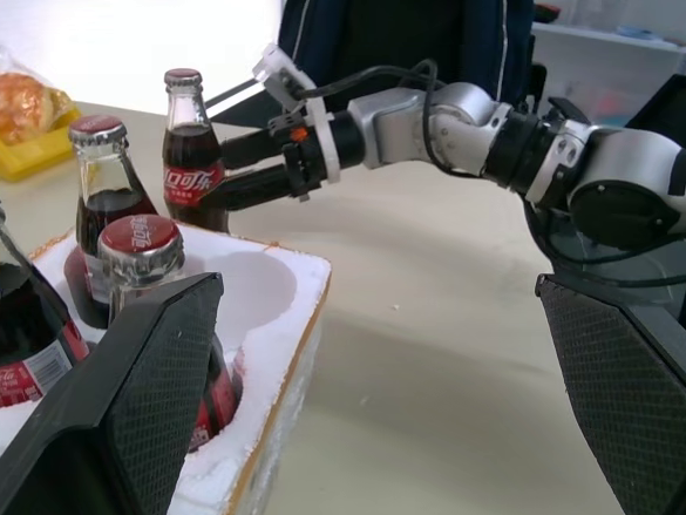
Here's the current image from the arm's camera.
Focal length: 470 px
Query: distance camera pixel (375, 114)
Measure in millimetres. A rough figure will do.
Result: 360mm
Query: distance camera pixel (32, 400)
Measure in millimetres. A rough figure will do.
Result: 211mm
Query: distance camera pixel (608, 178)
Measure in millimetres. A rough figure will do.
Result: 304mm
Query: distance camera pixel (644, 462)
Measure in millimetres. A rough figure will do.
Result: 68mm
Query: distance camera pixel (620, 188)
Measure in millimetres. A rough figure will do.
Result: 301mm
